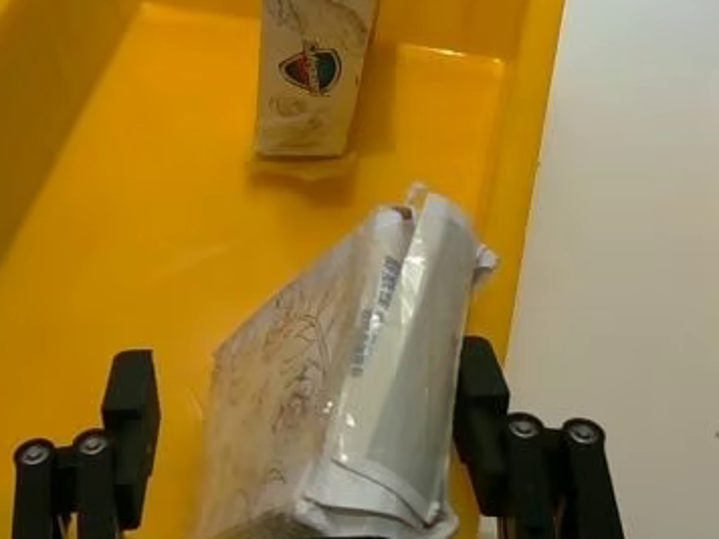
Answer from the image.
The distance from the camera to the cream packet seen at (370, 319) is 15.4 cm.
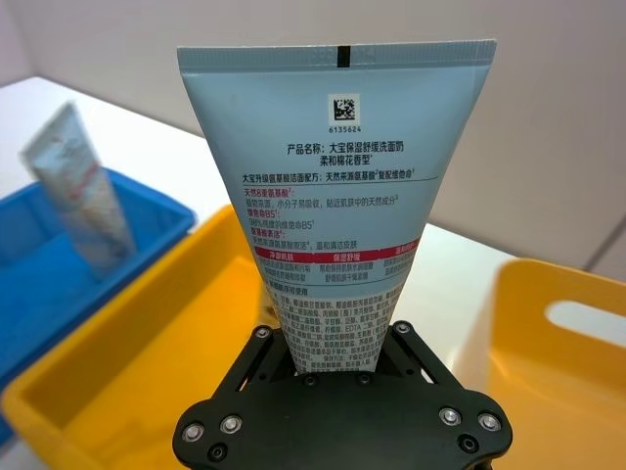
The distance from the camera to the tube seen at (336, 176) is 8.5 cm.
